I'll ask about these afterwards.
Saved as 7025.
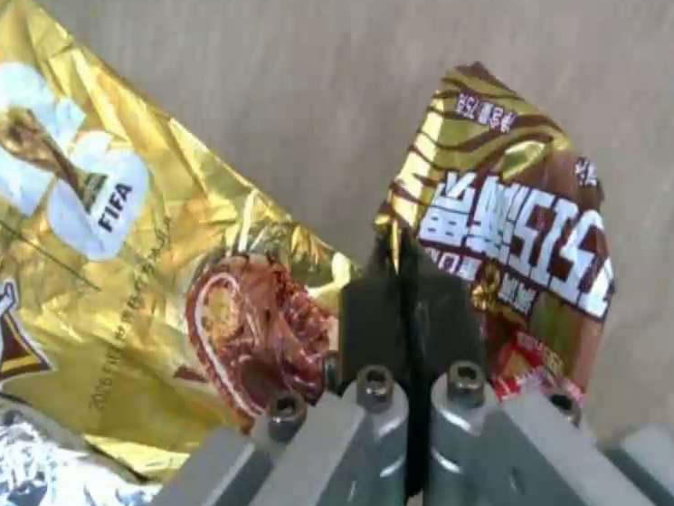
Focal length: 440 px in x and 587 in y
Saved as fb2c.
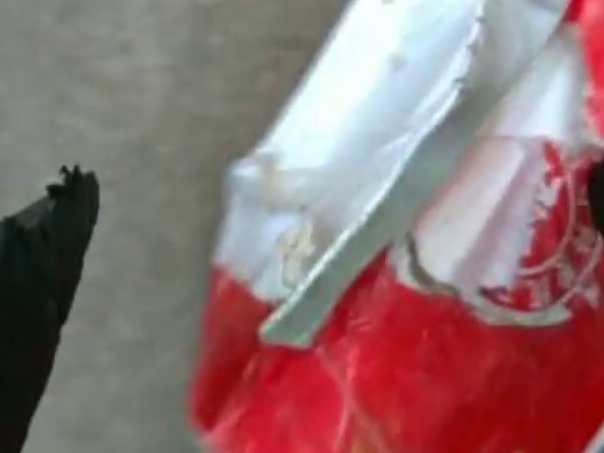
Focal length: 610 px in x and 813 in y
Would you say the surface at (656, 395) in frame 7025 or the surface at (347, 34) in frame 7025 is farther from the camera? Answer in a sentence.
I'd go with the surface at (347, 34) in frame 7025.
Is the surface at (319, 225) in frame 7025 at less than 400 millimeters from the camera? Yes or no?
Yes.
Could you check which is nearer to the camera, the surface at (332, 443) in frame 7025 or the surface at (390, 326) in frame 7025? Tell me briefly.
The surface at (332, 443) in frame 7025.
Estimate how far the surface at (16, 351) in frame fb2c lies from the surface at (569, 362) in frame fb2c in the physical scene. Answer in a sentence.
The distance is about 99 millimeters.
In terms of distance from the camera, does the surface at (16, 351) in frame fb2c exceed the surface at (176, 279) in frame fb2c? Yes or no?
No.
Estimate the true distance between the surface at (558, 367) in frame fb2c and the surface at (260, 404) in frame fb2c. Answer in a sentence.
I'd say 59 millimeters.
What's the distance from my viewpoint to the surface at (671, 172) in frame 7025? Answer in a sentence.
The surface at (671, 172) in frame 7025 sits about 216 millimeters away.
